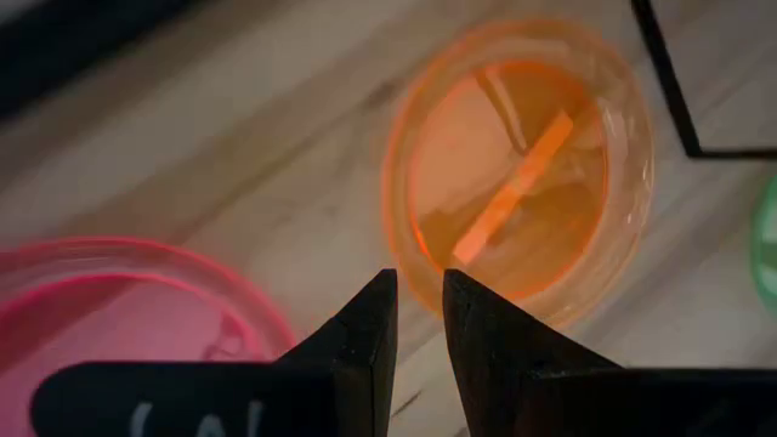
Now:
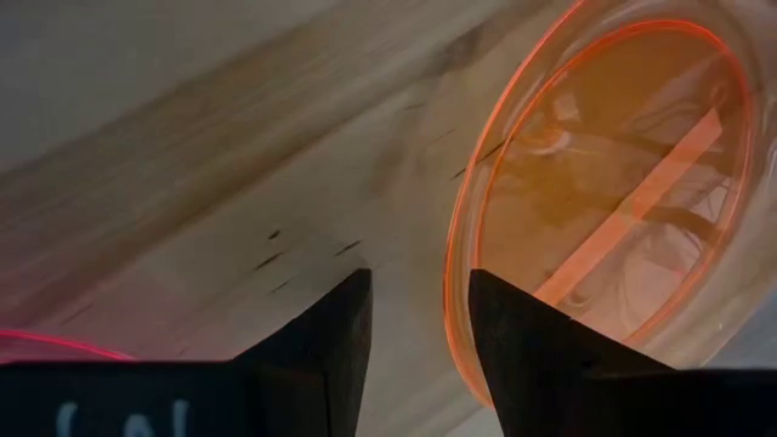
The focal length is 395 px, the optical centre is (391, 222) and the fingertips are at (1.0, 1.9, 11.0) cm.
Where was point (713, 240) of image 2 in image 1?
[586, 210]
